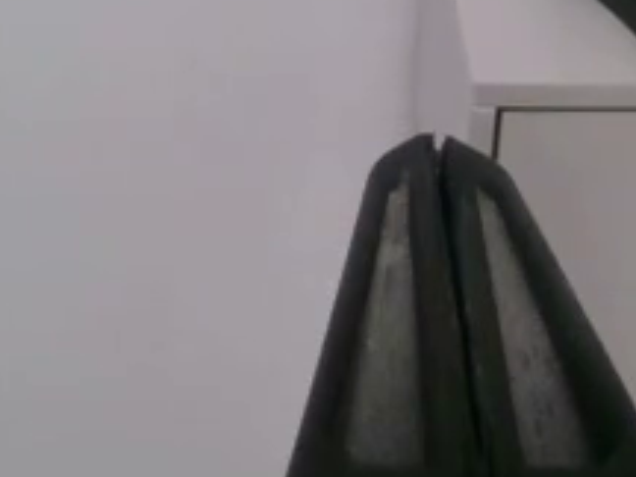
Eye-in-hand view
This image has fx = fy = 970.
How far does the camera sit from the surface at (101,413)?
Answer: 0.718 meters
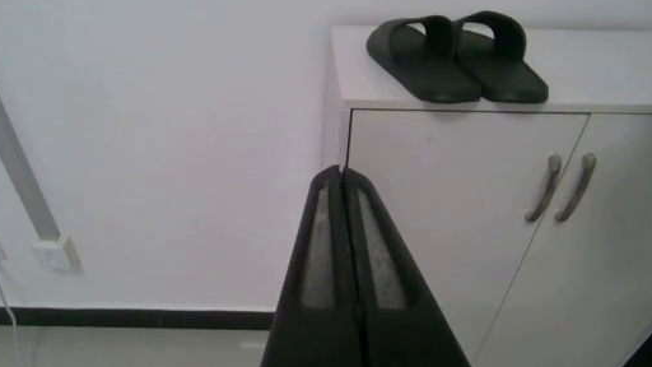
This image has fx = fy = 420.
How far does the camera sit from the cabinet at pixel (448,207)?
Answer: 0.416 meters
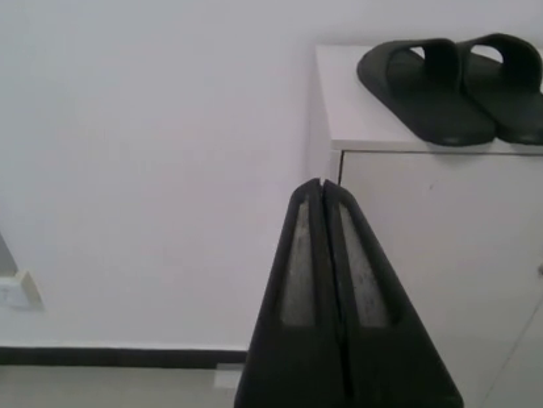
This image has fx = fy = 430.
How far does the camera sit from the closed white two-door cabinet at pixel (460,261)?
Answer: 0.363 meters
